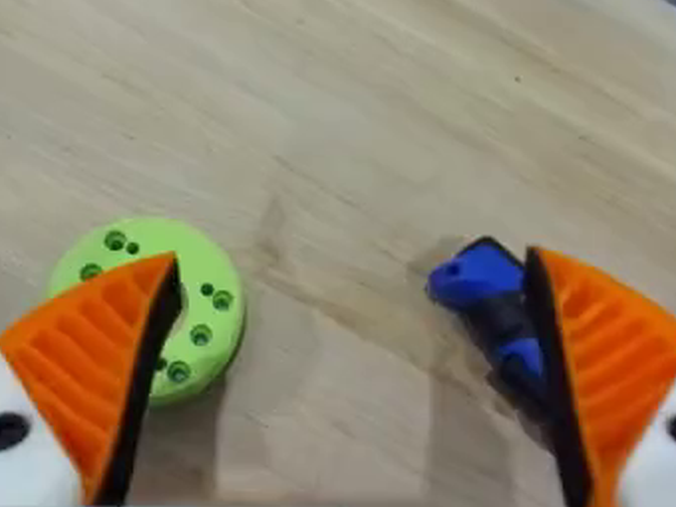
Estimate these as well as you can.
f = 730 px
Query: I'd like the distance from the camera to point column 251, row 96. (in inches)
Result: 15.9
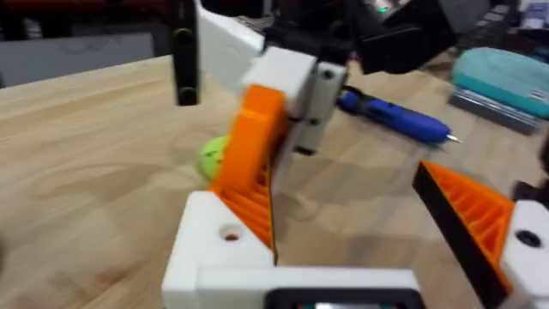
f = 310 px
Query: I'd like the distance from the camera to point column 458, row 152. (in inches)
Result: 22.7
